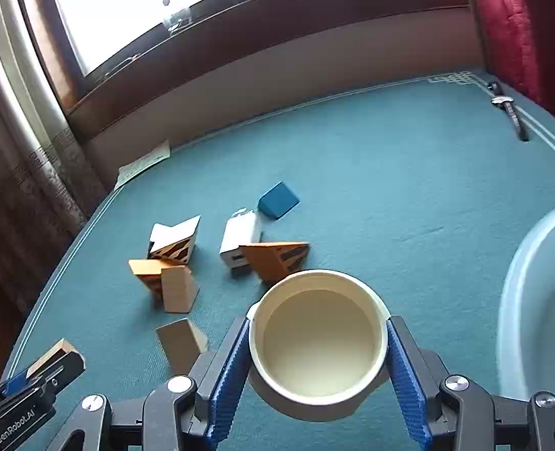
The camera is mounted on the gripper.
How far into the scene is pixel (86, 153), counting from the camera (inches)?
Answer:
31 inches
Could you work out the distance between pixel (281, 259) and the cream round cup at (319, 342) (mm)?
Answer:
111 millimetres
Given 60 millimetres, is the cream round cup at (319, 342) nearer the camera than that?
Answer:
no
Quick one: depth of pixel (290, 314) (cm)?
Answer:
12 centimetres
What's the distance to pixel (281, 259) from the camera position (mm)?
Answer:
216 millimetres
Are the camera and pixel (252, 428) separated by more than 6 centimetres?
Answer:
yes
